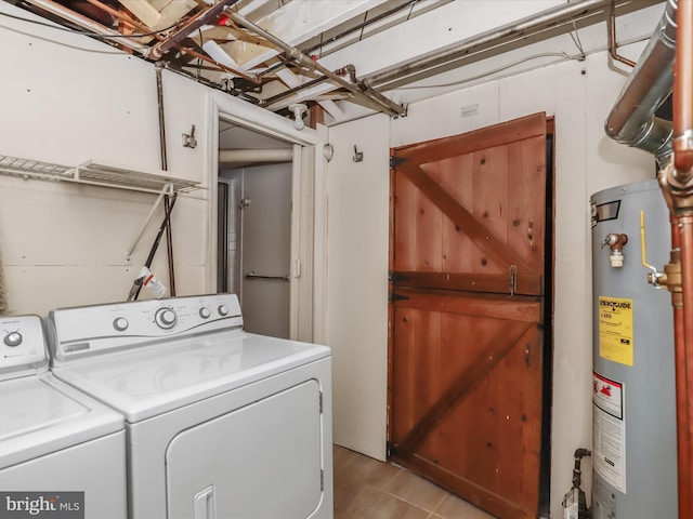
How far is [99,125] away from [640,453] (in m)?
2.50

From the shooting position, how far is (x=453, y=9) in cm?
190

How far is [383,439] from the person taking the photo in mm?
2545

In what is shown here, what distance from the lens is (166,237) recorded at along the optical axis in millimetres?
1923

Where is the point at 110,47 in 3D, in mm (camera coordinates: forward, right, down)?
(1722, -1065, -962)

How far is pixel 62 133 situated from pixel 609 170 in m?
2.43

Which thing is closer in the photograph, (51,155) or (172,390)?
(172,390)

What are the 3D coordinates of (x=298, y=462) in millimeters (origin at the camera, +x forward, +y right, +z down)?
(1353, -171, 721)

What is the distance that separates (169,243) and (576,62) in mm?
2212

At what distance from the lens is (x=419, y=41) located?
1.98 meters

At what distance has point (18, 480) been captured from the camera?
748 mm

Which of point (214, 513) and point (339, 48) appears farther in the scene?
point (339, 48)

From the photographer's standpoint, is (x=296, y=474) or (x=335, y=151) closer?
(x=296, y=474)

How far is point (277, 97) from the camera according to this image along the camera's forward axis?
2346mm

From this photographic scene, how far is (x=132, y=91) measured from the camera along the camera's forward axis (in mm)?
1789

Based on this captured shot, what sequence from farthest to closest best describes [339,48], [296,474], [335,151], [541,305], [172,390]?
[335,151], [339,48], [541,305], [296,474], [172,390]

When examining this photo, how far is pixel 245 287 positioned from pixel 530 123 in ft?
9.47

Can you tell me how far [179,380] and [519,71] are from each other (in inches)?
85.2

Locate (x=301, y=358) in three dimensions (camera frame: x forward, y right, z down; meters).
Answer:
(1.39, -0.16, 0.36)

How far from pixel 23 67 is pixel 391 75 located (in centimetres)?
159

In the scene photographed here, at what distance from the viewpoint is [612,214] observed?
1.43m

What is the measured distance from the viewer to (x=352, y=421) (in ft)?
8.94

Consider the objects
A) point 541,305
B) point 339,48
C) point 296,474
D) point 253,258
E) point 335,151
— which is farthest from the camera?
point 253,258
